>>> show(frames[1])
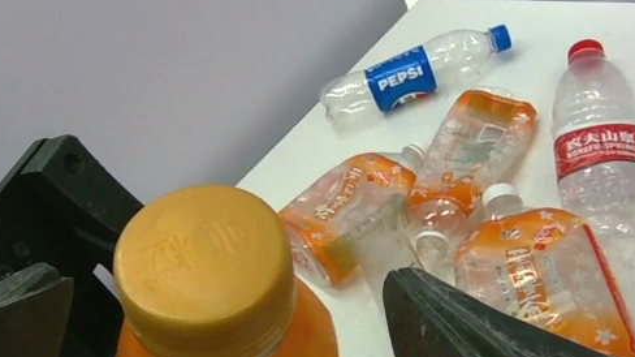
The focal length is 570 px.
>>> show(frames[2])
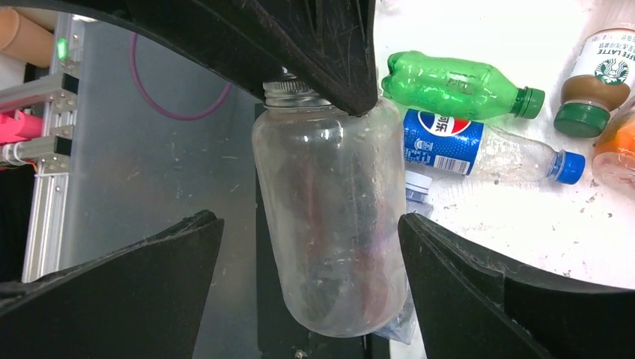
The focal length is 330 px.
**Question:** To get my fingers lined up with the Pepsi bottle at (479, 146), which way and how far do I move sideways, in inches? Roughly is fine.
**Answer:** 6 right

